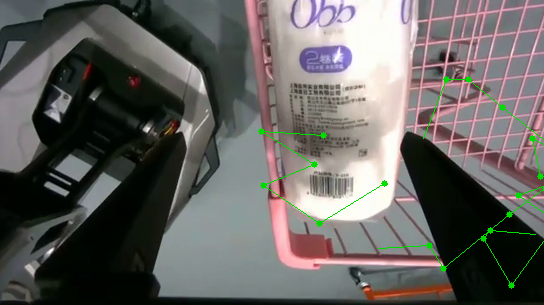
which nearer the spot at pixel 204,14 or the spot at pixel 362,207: spot at pixel 362,207
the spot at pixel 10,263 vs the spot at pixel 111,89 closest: spot at pixel 10,263
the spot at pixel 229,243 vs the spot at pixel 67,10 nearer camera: spot at pixel 67,10
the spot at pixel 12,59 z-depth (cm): 67.9
